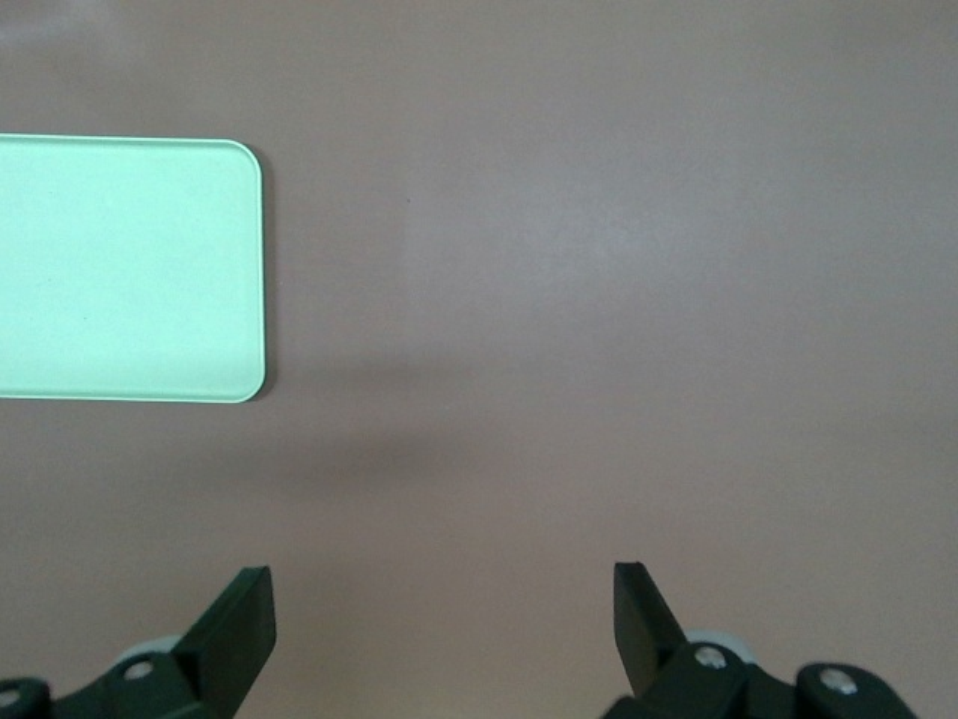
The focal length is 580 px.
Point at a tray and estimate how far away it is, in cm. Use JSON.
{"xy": [130, 238], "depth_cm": 58.7}
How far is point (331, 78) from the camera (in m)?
0.57
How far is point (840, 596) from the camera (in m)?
0.63
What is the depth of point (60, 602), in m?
0.64
